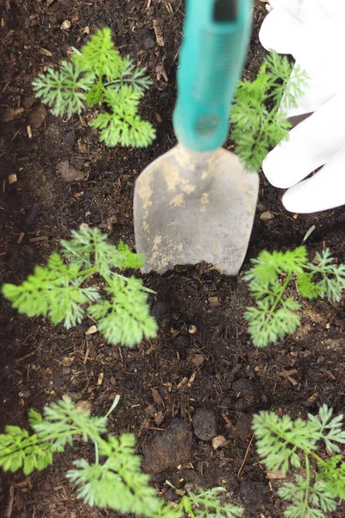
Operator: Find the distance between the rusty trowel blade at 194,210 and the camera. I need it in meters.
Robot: 0.483 meters
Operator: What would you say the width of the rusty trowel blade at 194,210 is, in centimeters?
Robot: 8.4 centimeters
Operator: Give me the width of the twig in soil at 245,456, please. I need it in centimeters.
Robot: 0.2 centimeters
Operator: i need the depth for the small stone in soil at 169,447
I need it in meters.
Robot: 0.480 meters
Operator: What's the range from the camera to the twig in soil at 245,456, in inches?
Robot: 19.4 inches
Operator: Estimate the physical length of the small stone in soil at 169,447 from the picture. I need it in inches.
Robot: 1.6 inches
